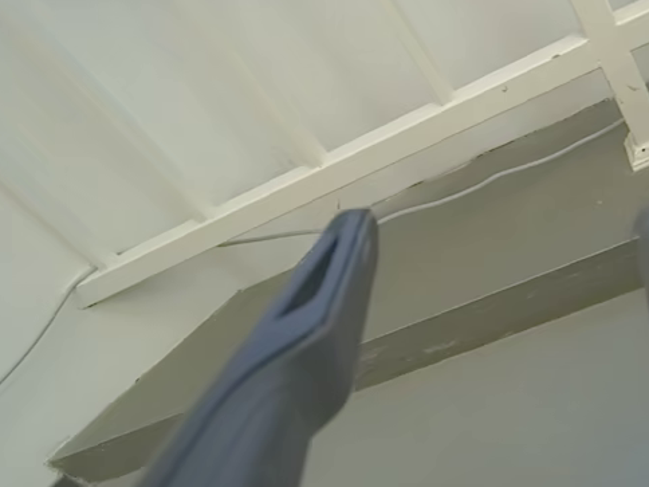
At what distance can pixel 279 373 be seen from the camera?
0.083 metres

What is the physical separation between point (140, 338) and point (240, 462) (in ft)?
3.702

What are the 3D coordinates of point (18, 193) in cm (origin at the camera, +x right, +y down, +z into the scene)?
(-41.1, -7.2, 100.8)

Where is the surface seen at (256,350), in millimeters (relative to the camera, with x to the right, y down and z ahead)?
(-8, 13, 87)

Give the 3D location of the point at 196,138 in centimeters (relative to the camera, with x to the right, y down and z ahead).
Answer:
(-21.0, -17.7, 117.0)

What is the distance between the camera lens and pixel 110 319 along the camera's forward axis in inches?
44.52

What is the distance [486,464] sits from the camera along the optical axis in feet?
2.297

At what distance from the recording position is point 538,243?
778 millimetres

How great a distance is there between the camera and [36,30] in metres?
0.864

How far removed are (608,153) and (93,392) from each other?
2.848ft

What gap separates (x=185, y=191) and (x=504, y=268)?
1.459 feet

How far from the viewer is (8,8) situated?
84.5cm

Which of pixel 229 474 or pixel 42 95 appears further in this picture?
pixel 42 95

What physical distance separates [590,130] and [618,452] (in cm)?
46.2

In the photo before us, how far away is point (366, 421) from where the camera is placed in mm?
869

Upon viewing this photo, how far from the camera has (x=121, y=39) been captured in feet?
3.537

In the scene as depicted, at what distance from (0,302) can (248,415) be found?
1.072 metres

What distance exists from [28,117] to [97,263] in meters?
0.229

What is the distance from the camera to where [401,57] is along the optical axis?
1011 millimetres
